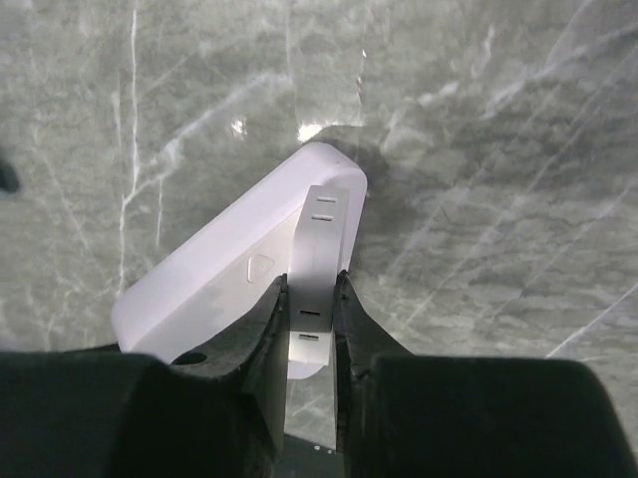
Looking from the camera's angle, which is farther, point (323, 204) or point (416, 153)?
point (416, 153)

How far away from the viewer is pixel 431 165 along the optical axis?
7.61 inches

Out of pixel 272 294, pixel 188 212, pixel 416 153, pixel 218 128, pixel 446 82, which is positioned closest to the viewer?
pixel 272 294

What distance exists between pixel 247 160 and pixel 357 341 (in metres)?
0.16

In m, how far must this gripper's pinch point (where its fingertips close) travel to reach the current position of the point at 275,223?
0.04

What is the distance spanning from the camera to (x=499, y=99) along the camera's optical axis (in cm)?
16.9

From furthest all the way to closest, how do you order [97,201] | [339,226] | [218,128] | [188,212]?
[97,201], [188,212], [218,128], [339,226]

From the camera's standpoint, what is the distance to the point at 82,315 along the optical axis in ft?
1.20

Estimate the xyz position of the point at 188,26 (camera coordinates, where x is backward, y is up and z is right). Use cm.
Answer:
(-19.5, 10.6, -6.9)

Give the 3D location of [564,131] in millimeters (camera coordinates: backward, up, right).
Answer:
(-168, 46, 103)

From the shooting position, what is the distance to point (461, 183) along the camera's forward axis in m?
0.19

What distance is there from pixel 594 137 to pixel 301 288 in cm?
14.1

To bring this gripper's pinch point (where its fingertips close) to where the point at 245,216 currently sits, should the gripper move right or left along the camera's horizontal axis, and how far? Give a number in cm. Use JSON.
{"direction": "left", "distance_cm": 3.1}

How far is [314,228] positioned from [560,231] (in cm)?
12.9

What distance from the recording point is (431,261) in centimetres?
22.0

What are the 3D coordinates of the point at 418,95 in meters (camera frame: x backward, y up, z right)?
(-0.179, 0.065, 0.042)

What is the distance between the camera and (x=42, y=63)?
0.23 metres

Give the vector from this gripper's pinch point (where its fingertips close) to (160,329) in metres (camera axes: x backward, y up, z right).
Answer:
(-0.014, -0.020, -0.064)

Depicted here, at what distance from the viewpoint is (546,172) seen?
0.18 metres

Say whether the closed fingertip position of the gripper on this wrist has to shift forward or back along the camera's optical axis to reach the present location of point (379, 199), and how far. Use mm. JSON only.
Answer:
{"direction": "forward", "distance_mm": 62}

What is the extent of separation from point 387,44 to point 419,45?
0.046ft

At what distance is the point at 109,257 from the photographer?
0.31 metres

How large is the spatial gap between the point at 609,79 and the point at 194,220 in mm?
232

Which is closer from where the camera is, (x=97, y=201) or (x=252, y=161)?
(x=252, y=161)

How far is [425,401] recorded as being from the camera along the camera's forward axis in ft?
0.10

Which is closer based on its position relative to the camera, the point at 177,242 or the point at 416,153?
the point at 416,153

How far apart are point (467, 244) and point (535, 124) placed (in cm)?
6.8
